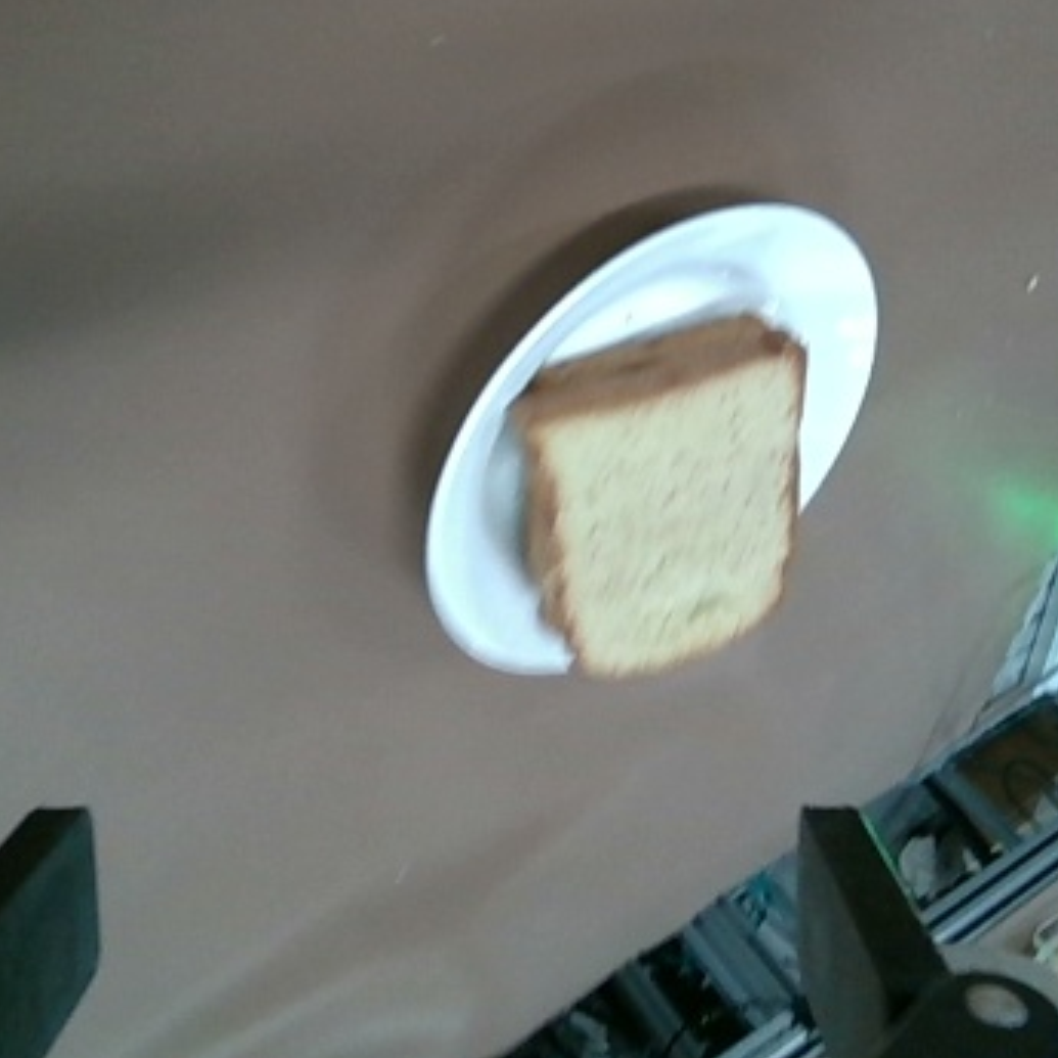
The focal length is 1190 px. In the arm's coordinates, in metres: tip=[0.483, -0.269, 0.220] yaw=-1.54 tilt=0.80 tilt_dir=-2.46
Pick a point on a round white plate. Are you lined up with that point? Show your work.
Round white plate: pixel (777, 262)
Where the gripper would land, going straight down: (27, 169)
Offset right in the image ≈ 0.258 m
Offset up in the image ≈ -0.114 m
Image right, in the arm's axes = (cos(yaw), sin(yaw)) = (cos(-1.54), sin(-1.54)) = (0.031, -1.000)
Image up, in the arm's axes = (-sin(yaw), cos(yaw)) = (1.000, 0.031)
Move = offset right × image right + offset up × image up = 0.258 × (0.031, -1.000) + (-0.114) × (1.000, 0.031) = (-0.106, -0.262) m
New position = tip + move = (0.483, -0.269) + (-0.106, -0.262) = (0.377, -0.531) m
Distance to move = √((-0.106)² + (-0.262)²) = 0.283 m
Lined up (within 0.02 m)? 0.283 ≥ 0.02, so no
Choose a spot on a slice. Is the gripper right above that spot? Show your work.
Slice: pixel (660, 443)
Where the gripper would land, going straight down: (27, 169)
Offset right in the image ≈ 0.177 m
Offset up in the image ≈ -0.147 m
Image right, in the arm's axes = (cos(yaw), sin(yaw)) = (cos(-1.54), sin(-1.54)) = (0.031, -1.000)
Image up, in the arm's axes = (-sin(yaw), cos(yaw)) = (1.000, 0.031)
Move = offset right × image right + offset up × image up = 0.177 × (0.031, -1.000) + (-0.147) × (1.000, 0.031) = (-0.142, -0.182) m
New position = tip + move = (0.483, -0.269) + (-0.142, -0.182) = (0.341, -0.451) m
Distance to move = √((-0.142)² + (-0.182)²) = 0.231 m
Lined up (within 0.02 m)? 0.231 ≥ 0.02, so no
